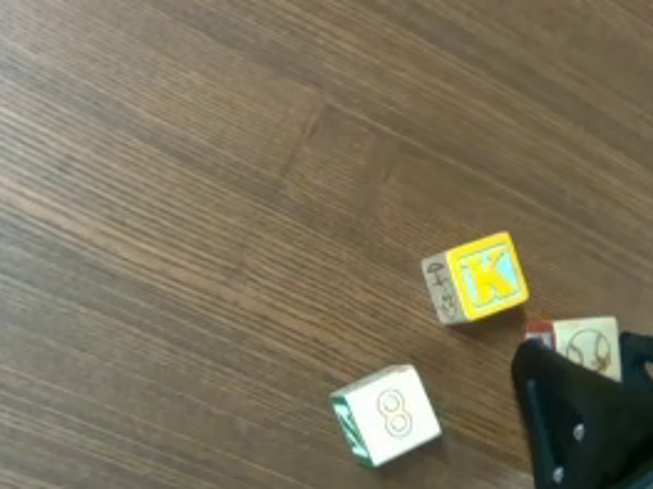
The yellow cube at pixel x=477, y=271 measures 38 mm across.
The camera is separated from the yellow cube at pixel x=477, y=271 by 321 mm.
The scene depth at the baseball cube at pixel x=388, y=420 is 306 mm.
